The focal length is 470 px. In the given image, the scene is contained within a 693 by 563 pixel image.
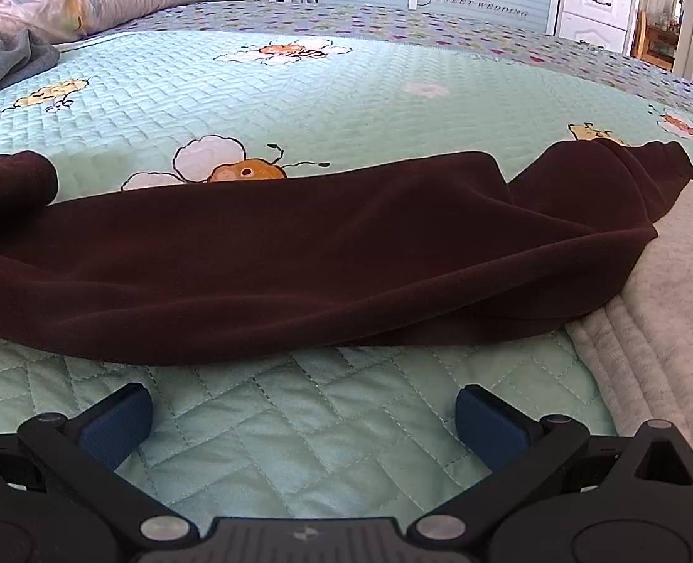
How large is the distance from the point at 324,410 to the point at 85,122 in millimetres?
345

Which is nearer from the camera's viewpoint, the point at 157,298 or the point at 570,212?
the point at 157,298

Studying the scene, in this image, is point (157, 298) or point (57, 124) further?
point (57, 124)

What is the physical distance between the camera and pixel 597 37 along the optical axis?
1.85 meters

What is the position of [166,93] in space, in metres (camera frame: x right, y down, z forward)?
(-0.168, -0.180, 0.395)

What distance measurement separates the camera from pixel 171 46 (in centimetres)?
58.6

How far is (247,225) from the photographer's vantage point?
20.1 centimetres

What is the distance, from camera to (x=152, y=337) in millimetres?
145

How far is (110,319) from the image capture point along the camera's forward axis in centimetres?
14.3

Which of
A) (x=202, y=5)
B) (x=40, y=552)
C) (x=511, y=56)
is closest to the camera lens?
(x=40, y=552)

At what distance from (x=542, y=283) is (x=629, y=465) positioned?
10.4 cm

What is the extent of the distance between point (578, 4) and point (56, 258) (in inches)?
96.18

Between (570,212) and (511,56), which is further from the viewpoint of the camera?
(511,56)

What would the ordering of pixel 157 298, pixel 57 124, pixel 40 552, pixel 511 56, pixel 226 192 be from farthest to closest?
pixel 511 56 > pixel 57 124 > pixel 226 192 > pixel 157 298 > pixel 40 552

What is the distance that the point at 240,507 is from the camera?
0.11 m

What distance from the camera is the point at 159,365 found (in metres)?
0.14

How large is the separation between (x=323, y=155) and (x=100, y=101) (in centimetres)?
25.6

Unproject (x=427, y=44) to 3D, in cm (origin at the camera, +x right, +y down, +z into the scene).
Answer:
(14.4, -39.8, 71.0)

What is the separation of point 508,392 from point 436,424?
3.0 cm

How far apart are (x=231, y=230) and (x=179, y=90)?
28.4cm

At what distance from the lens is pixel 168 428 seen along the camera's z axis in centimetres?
12.9

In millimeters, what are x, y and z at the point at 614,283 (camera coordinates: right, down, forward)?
(109, 1, 168)

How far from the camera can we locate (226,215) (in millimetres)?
204
